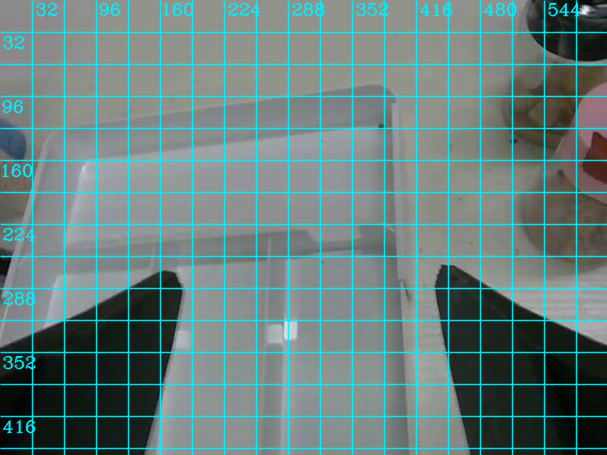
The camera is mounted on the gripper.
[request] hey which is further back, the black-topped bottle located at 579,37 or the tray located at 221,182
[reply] the tray
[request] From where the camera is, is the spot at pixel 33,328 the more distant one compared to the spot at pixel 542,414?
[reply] yes
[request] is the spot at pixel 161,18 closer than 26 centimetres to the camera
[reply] no
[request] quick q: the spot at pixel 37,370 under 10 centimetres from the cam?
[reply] yes
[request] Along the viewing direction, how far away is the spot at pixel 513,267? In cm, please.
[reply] 29.5 centimetres
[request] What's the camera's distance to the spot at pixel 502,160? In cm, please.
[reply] 32.3 centimetres
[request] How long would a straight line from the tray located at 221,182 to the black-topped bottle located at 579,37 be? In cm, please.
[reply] 24.8 centimetres
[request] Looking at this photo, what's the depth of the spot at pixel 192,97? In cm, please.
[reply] 41.6 centimetres
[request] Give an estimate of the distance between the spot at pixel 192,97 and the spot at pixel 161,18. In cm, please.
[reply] 10.9 centimetres
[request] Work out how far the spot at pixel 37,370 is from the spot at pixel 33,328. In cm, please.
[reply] 31.2 centimetres
